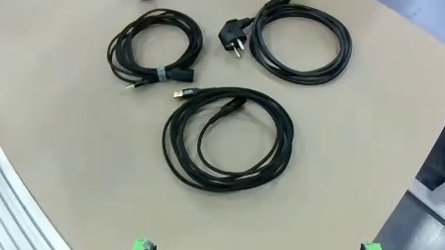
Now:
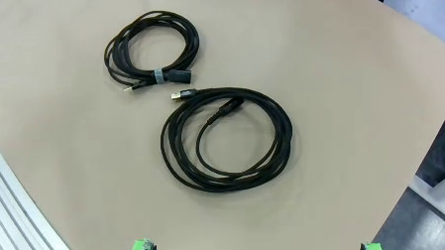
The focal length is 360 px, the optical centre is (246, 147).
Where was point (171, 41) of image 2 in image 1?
[175, 39]
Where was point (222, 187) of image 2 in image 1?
[223, 187]
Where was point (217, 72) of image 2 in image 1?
[220, 72]
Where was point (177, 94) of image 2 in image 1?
[180, 93]
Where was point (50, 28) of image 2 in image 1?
[53, 24]
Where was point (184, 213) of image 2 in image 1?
[185, 212]
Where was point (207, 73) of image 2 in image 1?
[210, 73]
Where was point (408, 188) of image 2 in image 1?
[408, 192]
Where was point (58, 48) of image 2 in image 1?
[61, 44]
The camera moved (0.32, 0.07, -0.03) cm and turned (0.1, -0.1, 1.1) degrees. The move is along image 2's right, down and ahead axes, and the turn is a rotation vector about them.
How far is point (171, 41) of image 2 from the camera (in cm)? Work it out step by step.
In image 1: (175, 39)
Lens distortion: too large to triangulate
Depth by eye ≈ 53.5 cm
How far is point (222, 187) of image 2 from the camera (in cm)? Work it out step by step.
In image 1: (223, 187)
Lens distortion: small
With the camera's turn undone = (223, 187) rotated by (-0.1, 0.1, -1.1) degrees = (224, 188)
Disparity in x = 224 − 222 = 2 px, too small to triangulate
Depth by eye ≈ 42.8 cm
